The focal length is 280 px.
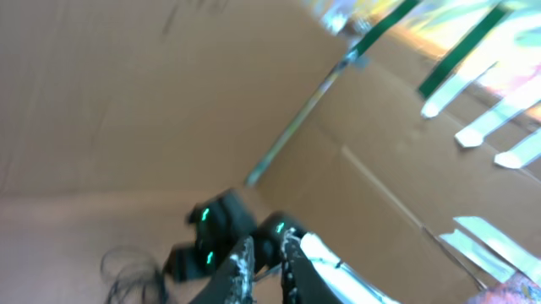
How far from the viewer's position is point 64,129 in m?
0.627

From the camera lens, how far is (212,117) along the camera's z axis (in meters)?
0.880

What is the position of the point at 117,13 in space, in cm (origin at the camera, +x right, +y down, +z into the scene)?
(-29.9, -27.2, 53.1)

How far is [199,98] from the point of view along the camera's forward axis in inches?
31.31

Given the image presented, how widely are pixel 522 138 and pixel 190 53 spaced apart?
0.915 meters

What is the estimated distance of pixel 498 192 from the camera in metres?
0.769

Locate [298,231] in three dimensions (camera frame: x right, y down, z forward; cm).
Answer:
(4.2, 12.3, 42.3)

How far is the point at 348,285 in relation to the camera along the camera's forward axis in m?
0.391

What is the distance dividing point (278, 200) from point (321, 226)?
233mm

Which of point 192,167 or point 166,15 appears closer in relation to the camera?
point 166,15

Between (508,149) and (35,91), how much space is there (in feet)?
3.807

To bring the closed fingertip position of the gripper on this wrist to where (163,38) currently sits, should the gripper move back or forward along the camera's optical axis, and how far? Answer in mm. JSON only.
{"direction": "forward", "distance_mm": 522}

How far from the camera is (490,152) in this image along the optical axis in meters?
0.784

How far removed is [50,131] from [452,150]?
3.551ft

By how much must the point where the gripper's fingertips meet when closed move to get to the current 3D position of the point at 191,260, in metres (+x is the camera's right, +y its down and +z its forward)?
(-0.137, 0.153, 0.377)

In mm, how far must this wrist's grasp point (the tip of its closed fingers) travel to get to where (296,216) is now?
1113

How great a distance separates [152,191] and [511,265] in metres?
1.101

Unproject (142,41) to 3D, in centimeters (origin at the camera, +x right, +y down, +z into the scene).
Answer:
(-28.1, -24.1, 59.5)

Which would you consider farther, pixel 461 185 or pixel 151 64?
pixel 461 185

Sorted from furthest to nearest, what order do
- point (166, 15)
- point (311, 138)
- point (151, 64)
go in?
point (311, 138), point (151, 64), point (166, 15)

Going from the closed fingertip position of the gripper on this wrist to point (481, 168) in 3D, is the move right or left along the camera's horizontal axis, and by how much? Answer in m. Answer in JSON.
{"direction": "right", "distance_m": 0.616}

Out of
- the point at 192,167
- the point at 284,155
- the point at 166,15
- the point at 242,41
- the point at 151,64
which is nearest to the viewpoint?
the point at 166,15

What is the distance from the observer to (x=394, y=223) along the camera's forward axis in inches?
36.73

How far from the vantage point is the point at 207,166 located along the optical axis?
1039 mm

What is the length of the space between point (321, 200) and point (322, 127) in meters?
0.294

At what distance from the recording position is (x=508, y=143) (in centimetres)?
76.2
